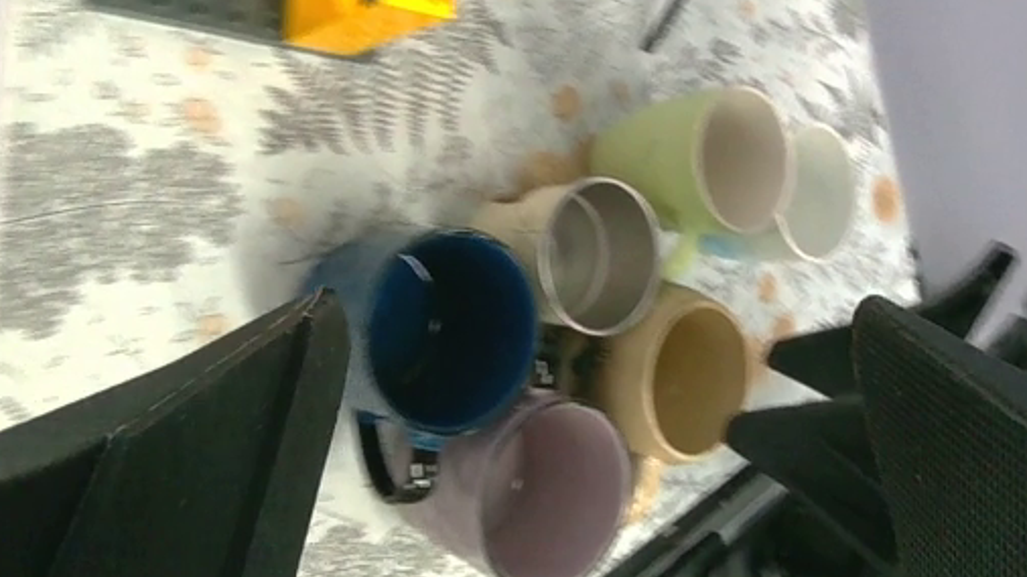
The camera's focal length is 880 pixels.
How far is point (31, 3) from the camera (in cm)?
34.8
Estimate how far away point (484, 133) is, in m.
0.49
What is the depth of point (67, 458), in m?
0.08
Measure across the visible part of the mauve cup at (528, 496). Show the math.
Real size ≈ 8.9 cm
Endpoints: (476, 565), (595, 410)
Size in the image = √((595 − 476)² + (565 − 410)²) = 195 px
